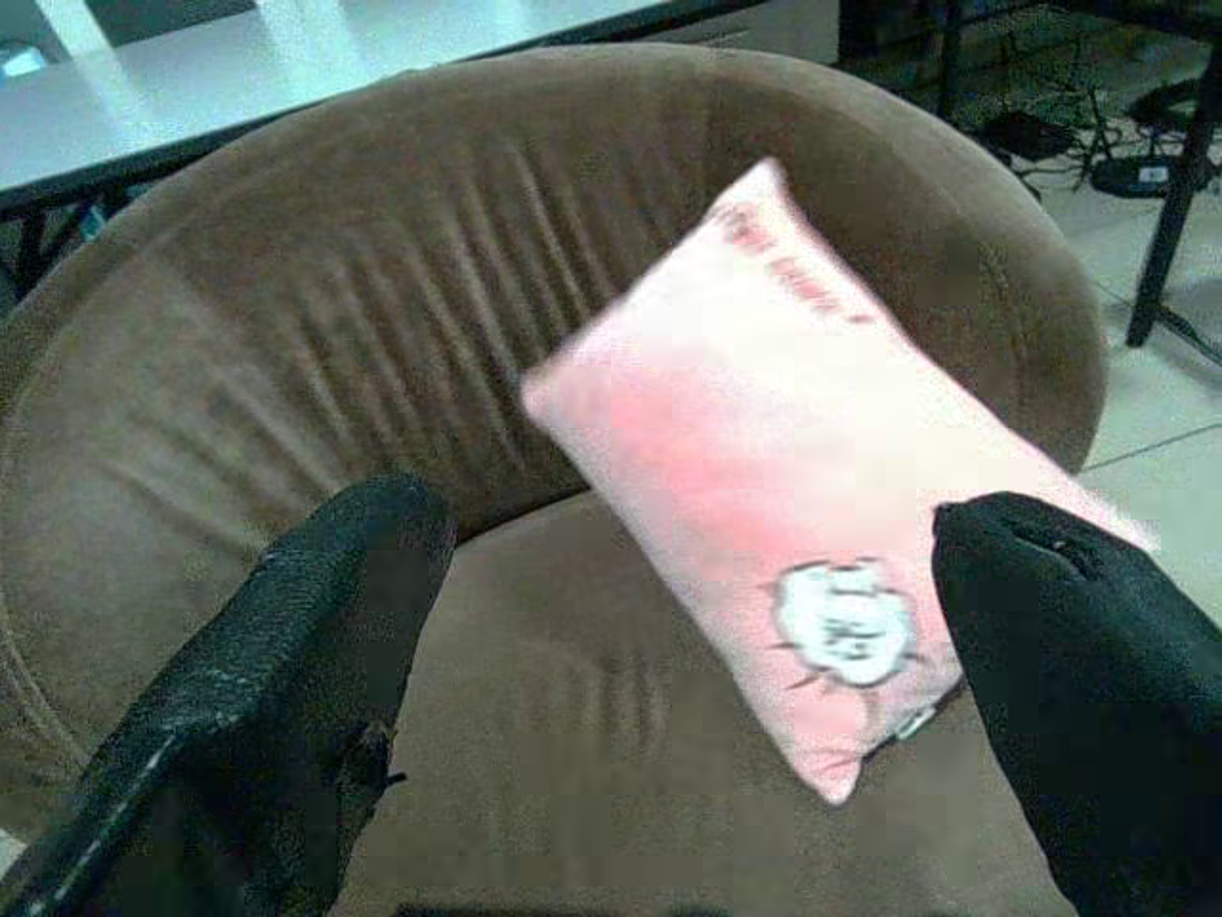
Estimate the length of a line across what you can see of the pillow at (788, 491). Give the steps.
Actual size ≈ 24.8 cm
Edges: (670, 587), (940, 369)
Apparent size = √((940 - 670)² + (587 - 369)²) = 347 px
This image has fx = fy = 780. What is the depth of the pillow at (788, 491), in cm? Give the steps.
Depth = focal length · actual size / apparent size = 780 · 24.8 / 347 = 55.7 cm
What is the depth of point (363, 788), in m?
0.073
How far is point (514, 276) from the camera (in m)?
0.651
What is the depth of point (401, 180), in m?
0.628
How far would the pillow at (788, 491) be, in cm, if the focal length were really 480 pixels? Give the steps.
Depth = focal length · actual size / apparent size = 480 · 24.8 / 347 = 34.3 cm
